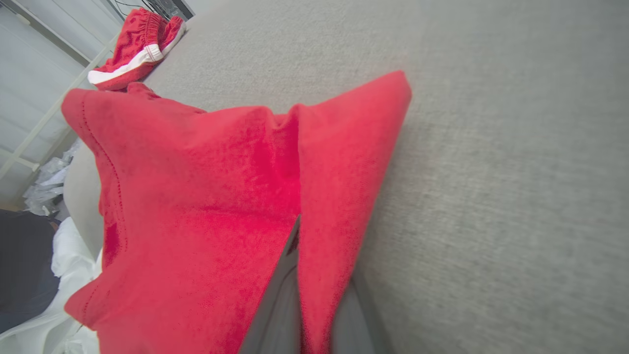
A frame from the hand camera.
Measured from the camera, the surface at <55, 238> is 88.5 centimetres away.
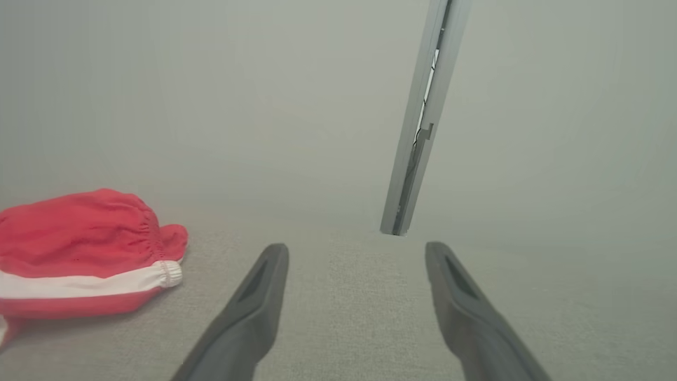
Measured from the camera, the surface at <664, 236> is 75.0 centimetres away.
